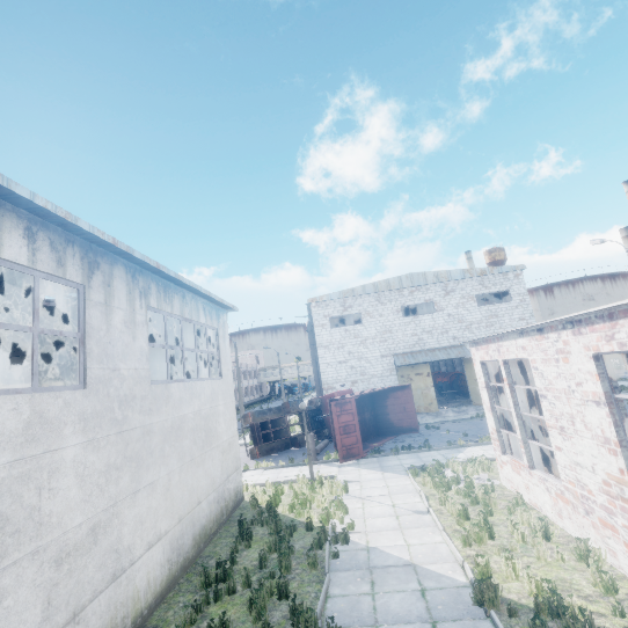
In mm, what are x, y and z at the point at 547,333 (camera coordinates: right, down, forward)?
(5394, 424, 8921)

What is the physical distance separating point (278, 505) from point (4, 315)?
1381cm

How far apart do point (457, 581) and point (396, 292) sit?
2682cm

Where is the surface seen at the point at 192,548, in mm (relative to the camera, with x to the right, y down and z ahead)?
(-3402, 6516, 10544)

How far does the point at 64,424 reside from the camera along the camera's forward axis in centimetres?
640

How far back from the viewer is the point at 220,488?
1318cm

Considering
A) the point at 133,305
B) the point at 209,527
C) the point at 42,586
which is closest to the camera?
the point at 42,586

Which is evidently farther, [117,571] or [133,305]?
[133,305]

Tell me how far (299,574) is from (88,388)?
21.7 ft

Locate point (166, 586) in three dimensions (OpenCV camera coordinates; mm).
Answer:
(-3518, 6434, 8967)

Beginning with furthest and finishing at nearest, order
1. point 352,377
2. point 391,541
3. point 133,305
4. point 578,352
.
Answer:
point 352,377 → point 391,541 → point 133,305 → point 578,352

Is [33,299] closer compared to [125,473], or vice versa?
[33,299]

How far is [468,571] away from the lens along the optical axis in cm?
829

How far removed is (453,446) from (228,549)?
13.1m

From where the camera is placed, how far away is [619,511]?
25.0ft

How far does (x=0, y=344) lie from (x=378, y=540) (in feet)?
61.7

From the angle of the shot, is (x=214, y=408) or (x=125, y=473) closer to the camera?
(x=125, y=473)

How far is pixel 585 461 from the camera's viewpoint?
27.6ft

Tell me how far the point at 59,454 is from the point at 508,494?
12.9 meters

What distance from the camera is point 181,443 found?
1068 cm

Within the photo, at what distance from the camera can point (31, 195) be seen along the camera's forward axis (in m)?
5.75

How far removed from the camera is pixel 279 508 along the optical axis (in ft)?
46.1

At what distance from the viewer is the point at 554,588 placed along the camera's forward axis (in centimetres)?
717
